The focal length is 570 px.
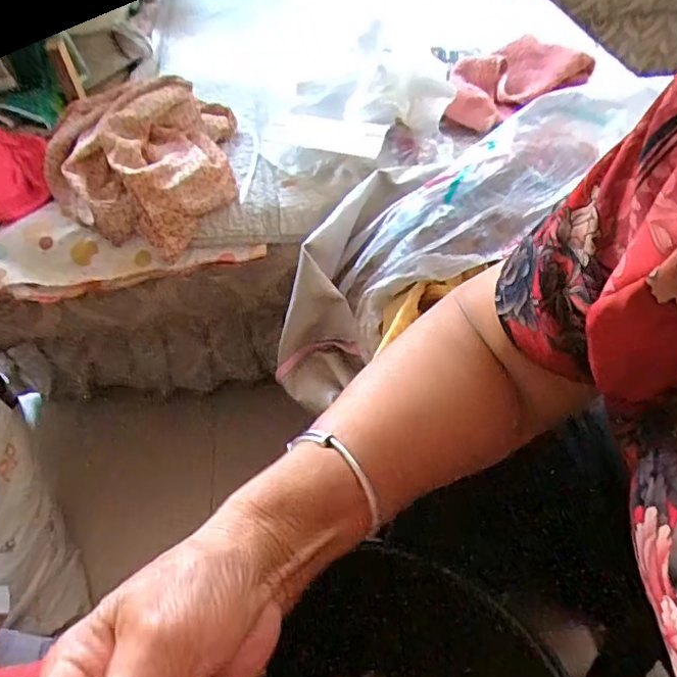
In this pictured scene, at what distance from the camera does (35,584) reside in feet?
2.35

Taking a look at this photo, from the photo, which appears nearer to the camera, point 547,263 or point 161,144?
point 547,263

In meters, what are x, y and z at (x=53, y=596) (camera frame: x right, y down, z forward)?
(-0.368, 0.333, 0.738)

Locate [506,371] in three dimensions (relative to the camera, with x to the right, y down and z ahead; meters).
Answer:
(0.095, 0.018, 0.321)

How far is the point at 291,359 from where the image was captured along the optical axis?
0.64 metres

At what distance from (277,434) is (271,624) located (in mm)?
864

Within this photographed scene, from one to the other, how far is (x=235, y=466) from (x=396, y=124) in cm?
71.4

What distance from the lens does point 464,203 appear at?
0.56 metres

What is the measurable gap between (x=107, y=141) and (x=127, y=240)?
0.12 meters

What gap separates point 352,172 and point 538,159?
229 mm

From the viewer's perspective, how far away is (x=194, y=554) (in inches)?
8.77

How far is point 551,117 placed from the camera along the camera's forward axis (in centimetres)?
54.7

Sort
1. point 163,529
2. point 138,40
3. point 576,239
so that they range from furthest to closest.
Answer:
point 163,529
point 138,40
point 576,239

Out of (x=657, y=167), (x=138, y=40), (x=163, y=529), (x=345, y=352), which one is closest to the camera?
(x=657, y=167)

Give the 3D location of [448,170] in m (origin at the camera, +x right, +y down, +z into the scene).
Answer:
(0.113, -0.173, 0.588)

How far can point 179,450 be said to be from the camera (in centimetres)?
106.4

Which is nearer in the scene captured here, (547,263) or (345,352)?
(547,263)

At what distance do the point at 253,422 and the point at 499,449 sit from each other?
780 mm

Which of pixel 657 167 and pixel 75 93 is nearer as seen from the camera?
pixel 657 167

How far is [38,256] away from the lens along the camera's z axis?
68.2 centimetres

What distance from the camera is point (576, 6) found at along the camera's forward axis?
1.39 m

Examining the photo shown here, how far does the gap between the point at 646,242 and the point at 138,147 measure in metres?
0.62

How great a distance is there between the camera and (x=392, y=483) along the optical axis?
30.4cm
